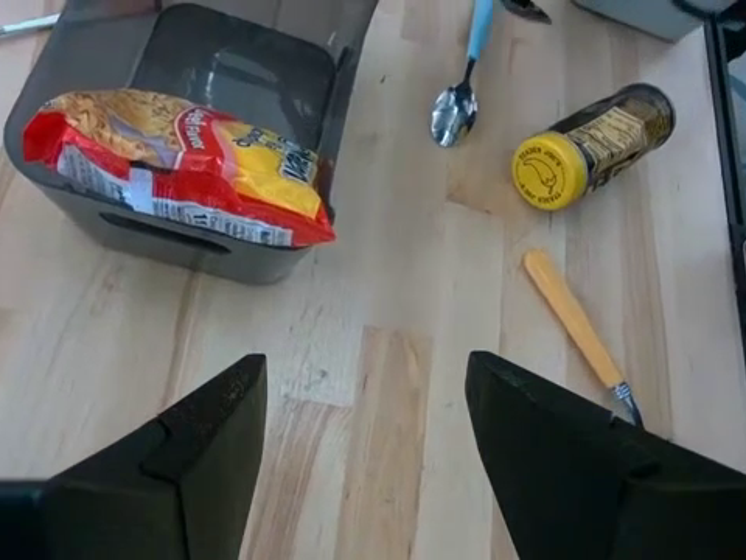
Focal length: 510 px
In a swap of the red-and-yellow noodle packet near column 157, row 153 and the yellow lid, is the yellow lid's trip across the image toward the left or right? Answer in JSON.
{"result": "left"}
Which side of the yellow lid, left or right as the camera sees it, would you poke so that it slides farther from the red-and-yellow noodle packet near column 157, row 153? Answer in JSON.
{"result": "left"}
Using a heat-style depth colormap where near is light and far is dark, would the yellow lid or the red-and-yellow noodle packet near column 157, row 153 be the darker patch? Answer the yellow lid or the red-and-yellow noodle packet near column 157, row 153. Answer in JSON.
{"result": "the yellow lid"}
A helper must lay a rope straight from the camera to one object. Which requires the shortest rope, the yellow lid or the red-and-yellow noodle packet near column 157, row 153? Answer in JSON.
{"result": "the red-and-yellow noodle packet"}
